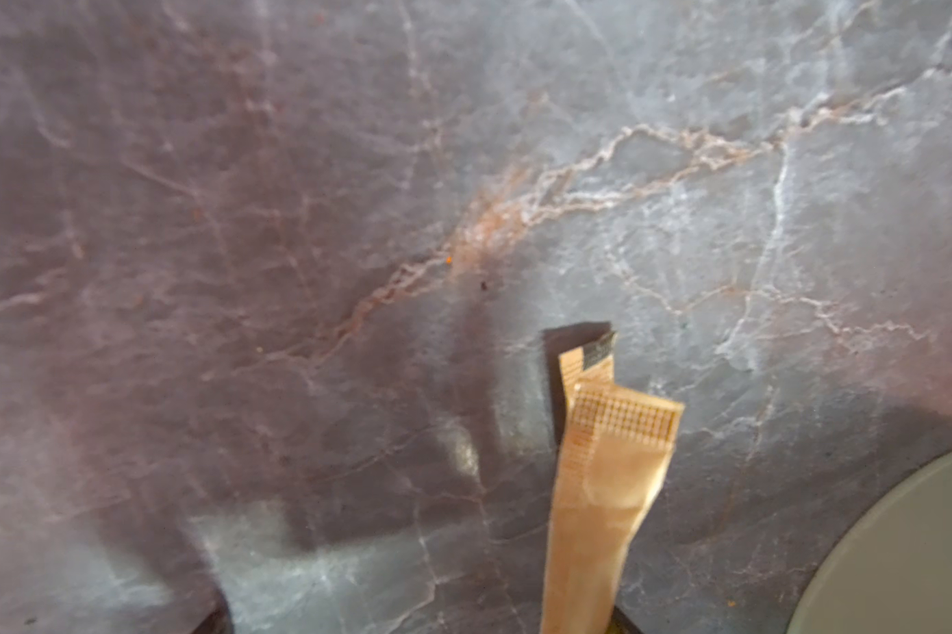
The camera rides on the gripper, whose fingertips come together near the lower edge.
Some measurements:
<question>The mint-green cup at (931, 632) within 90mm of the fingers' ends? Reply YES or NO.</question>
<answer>NO</answer>
